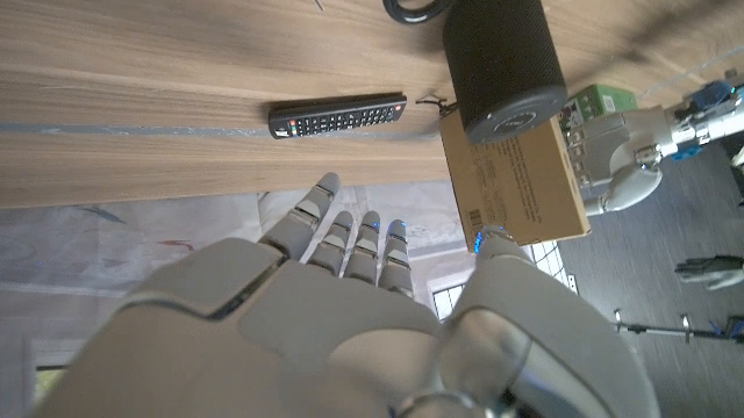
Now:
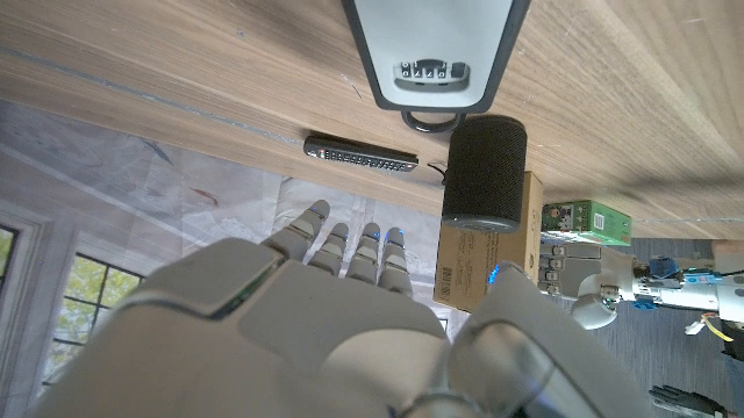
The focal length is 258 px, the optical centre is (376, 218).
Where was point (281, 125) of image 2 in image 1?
[234, 110]
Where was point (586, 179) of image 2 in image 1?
[593, 48]
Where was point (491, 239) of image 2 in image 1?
[513, 156]
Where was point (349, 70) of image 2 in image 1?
out of view
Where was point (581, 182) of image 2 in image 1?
[588, 57]
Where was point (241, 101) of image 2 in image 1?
[170, 85]
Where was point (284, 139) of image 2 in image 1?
[243, 134]
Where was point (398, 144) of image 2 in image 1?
[378, 82]
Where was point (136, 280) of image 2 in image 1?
hidden
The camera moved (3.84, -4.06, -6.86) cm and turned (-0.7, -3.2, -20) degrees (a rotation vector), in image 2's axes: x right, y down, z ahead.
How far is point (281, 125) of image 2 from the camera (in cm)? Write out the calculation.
In image 1: (234, 110)
Lens distortion: small, but non-square pixels can throw off triangulation
Depth ≈ 36.7 cm
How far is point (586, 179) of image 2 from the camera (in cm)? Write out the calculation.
In image 1: (593, 48)
Lens distortion: small, but non-square pixels can throw off triangulation
Depth ≈ 37.9 cm
